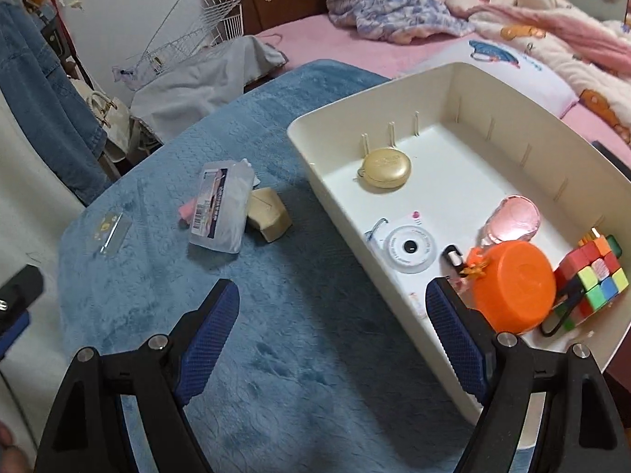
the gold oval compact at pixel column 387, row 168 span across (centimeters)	5.4
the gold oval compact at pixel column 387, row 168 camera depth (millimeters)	303
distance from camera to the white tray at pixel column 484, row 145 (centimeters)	32.0
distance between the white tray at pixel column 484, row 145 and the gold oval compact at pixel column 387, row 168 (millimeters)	140
